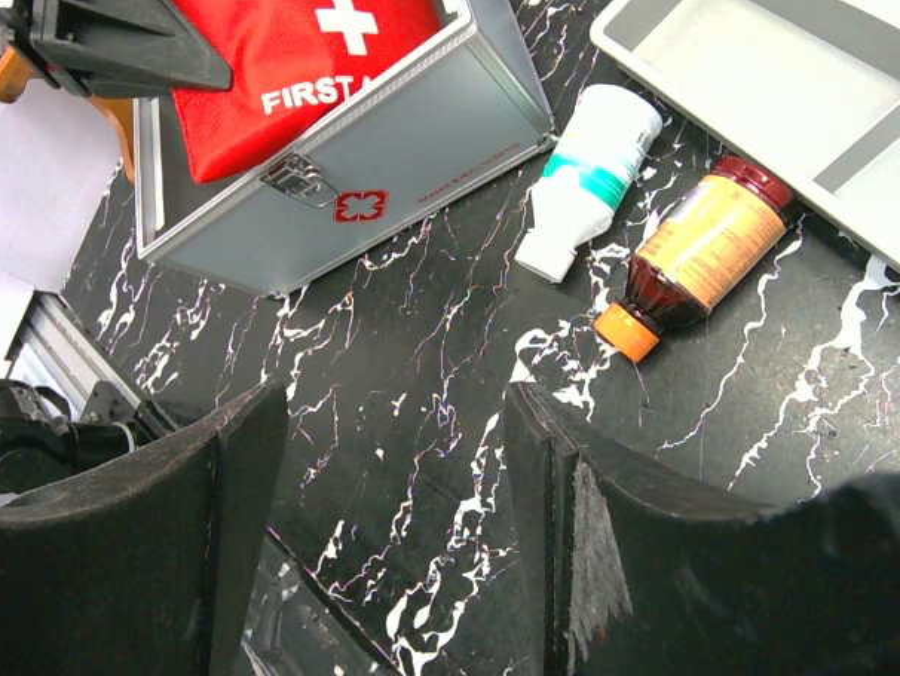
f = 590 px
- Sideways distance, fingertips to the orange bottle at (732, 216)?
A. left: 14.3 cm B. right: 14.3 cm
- B
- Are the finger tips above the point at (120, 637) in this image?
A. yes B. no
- A
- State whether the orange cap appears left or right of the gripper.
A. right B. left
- A
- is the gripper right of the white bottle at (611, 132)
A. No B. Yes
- A
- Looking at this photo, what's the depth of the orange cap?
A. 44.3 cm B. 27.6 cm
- B
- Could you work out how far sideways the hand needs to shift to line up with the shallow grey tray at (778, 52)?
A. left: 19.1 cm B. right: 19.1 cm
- B
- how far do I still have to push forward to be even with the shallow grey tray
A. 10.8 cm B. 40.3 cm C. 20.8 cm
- C
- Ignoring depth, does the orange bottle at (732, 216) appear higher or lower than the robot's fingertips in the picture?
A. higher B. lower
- A
